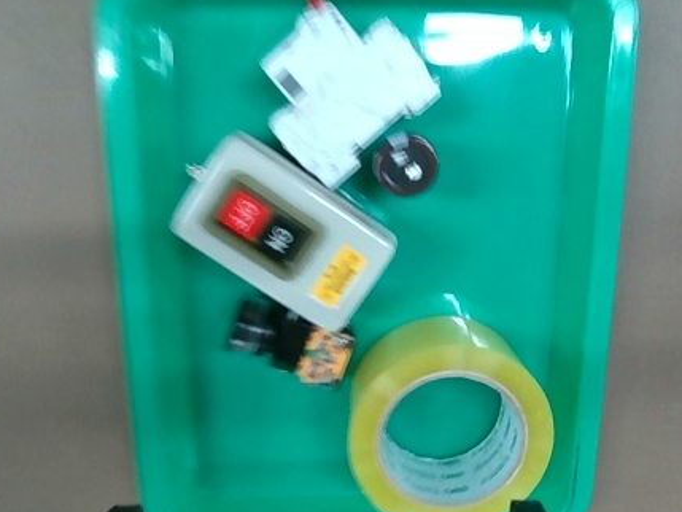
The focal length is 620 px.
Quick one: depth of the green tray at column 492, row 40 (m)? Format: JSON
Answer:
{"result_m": 0.318}
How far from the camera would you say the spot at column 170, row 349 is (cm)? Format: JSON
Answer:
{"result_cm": 34.7}
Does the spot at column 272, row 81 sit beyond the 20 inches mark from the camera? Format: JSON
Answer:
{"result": false}
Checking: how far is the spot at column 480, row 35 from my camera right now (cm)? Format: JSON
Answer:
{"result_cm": 31.8}
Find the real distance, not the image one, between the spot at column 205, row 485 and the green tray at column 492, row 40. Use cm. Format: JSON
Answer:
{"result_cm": 30.3}
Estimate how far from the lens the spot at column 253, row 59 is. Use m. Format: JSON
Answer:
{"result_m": 0.320}
